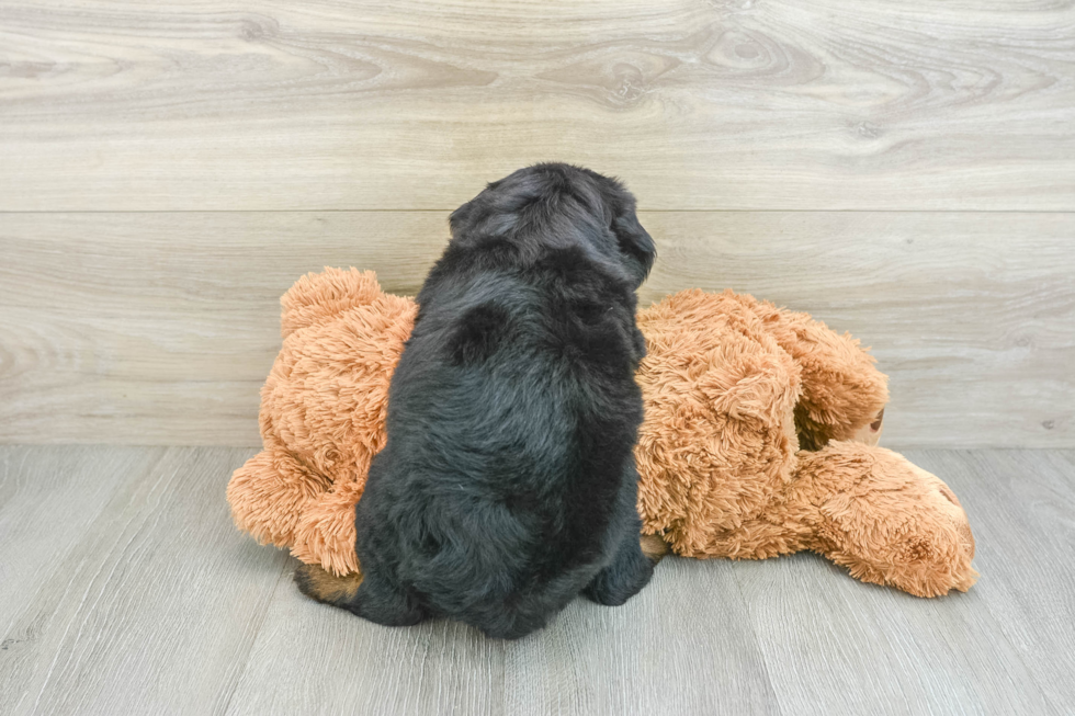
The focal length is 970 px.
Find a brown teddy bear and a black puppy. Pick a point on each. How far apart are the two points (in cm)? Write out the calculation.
Brown teddy bear: at (700, 439), depth ≈ 63.8 cm
Black puppy: at (510, 417), depth ≈ 55.7 cm
Offset in the image plane ≈ 12.4 cm
Depth offset = 63.8 − 55.7 = 8.1 cm
Straight-line distance = √(offset in the image plane² + depth offset²) = √(12.4² + 8.1²) = 14.8 cm
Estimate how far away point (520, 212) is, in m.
0.616
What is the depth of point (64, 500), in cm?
76.9
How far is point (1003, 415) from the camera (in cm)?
83.1
